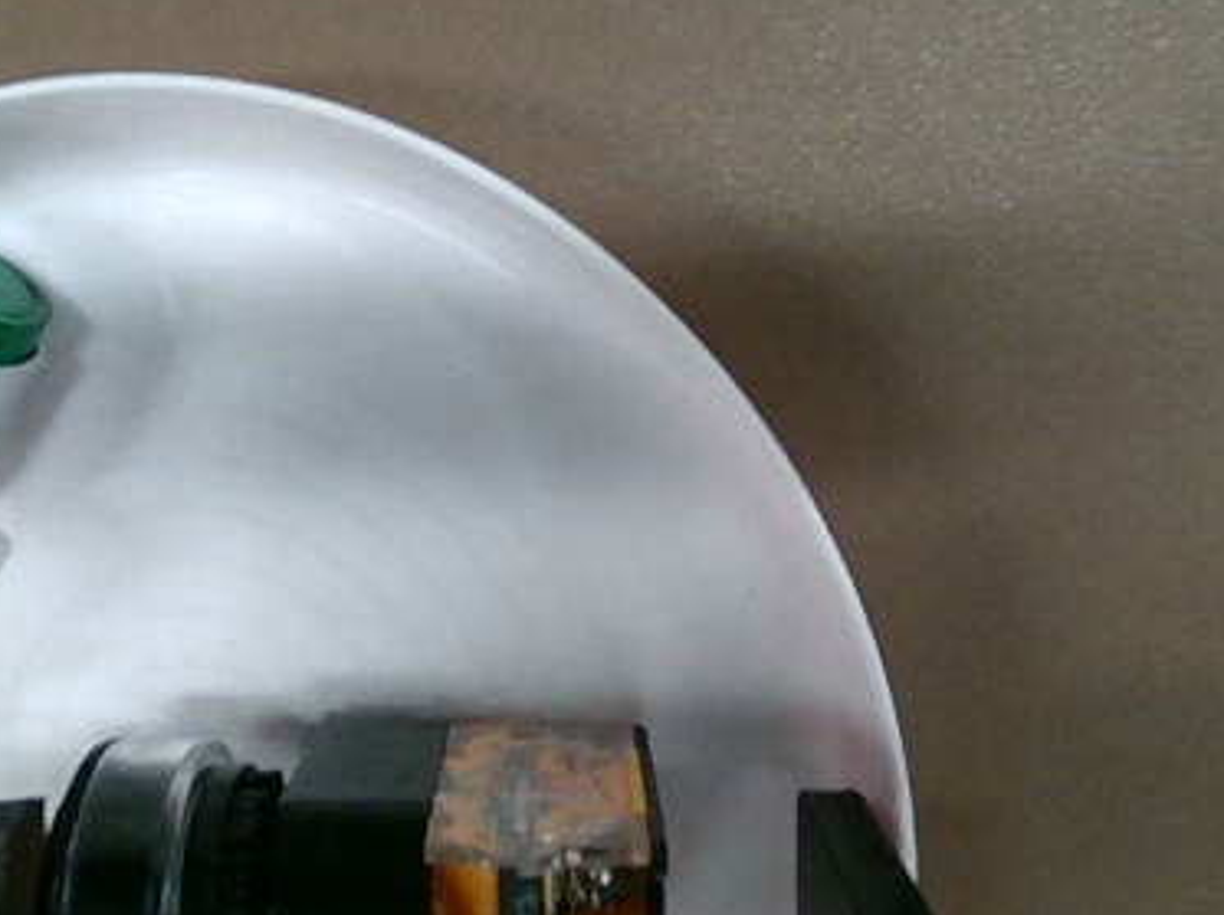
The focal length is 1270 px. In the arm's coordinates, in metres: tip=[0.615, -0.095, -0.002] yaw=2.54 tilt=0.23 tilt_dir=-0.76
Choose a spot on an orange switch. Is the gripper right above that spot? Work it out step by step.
Orange switch: at (336, 896)
Where the gripper would land: (423, 818)
Offset right in the image ≈ -0.001 m
Offset up in the image ≈ 0.004 m
Image right, in the arm's axes = (cos(yaw), sin(yaw)) = (cos(2.54), sin(2.54)) = (-0.824, 0.566)
Image up, in the arm's axes = (-sin(yaw), cos(yaw)) = (-0.566, -0.824)
Move = offset right * image right + offset up * image up = -0.001 * (-0.824, 0.566) + 0.004 * (-0.566, -0.824) = (-0.001, -0.004) m
Goal = tip + move = (0.615, -0.095) + (-0.001, -0.004) = (0.614, -0.099) m
Length of the move = sqrt((-0.001)^2 + (-0.004)^2) = 0.004 m
Lined up (within 0.02 m)? 0.004 < 0.02, so yes
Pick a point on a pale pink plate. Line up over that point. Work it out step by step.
Pale pink plate: at (434, 385)
Where the gripper would land: (423, 818)
Offset right in the image ≈ 0.002 m
Offset up in the image ≈ 0.056 m
Image right, in the arm's axes = (cos(yaw), sin(yaw)) = (cos(2.54), sin(2.54)) = (-0.824, 0.566)
Image up, in the arm's axes = (-sin(yaw), cos(yaw)) = (-0.566, -0.824)
Move = offset right * image right + offset up * image up = 0.002 * (-0.824, 0.566) + 0.056 * (-0.566, -0.824) = (-0.033, -0.045) m
Goal = tip + move = (0.615, -0.095) + (-0.033, -0.045) = (0.582, -0.140) m
Length of the move = sqrt((-0.033)^2 + (-0.045)^2) = 0.056 m
Lined up before moving (within 0.02 m)? 0.056 >= 0.02, so no
